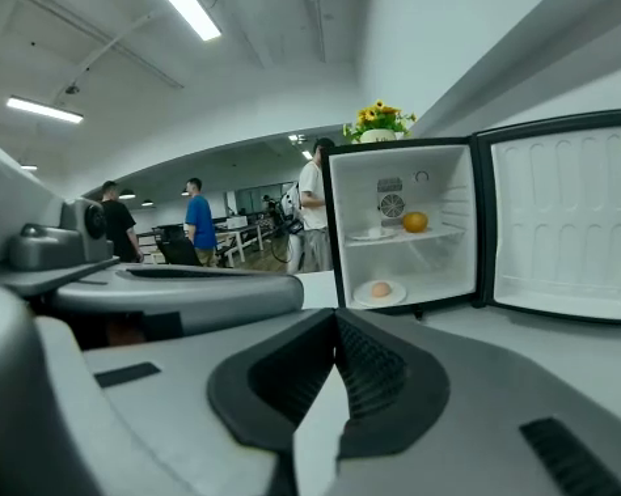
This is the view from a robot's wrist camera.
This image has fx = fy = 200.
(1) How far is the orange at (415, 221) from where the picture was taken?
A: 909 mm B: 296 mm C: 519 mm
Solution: C: 519 mm
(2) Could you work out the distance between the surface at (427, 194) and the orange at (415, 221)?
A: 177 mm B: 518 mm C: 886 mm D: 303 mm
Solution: A: 177 mm
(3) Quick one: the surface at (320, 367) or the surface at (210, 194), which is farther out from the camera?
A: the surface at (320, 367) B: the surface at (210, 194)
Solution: B: the surface at (210, 194)
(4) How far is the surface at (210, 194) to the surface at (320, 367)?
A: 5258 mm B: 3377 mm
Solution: A: 5258 mm
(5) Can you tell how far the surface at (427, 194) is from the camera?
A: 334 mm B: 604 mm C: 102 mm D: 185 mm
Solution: B: 604 mm
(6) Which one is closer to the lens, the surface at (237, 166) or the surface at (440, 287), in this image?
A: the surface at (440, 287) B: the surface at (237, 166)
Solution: A: the surface at (440, 287)
